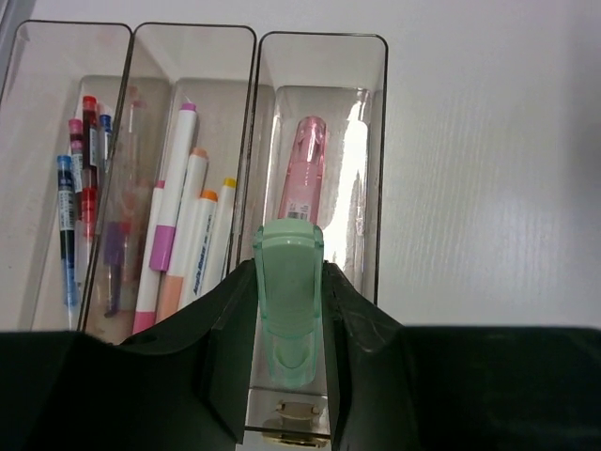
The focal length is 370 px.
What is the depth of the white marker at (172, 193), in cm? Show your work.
Physical size ≈ 12.1 cm
Edges: (158, 269), (189, 103)
Size in pixels = √((189 − 158)² + (269 − 103)²) = 169 px
Distance from the camera = focal length × physical size ÷ size in pixels = 370 × 12.1 ÷ 169 = 26.5 cm
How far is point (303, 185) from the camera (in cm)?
26.1
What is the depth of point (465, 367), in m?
0.03
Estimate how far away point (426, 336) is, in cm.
3.6
